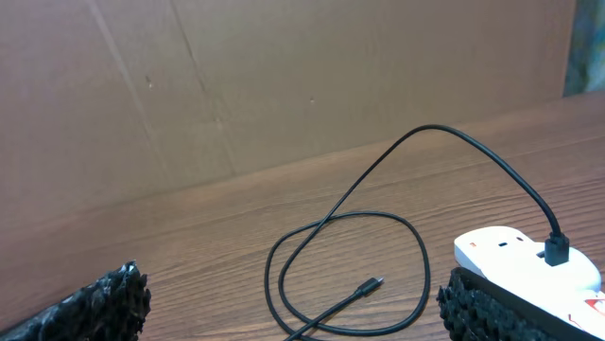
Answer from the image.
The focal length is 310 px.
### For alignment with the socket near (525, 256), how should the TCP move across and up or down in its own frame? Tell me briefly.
Move the gripper 17.7cm right and 9.1cm down.

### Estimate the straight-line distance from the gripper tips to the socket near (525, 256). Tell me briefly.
Around 23.1cm, I'd say.

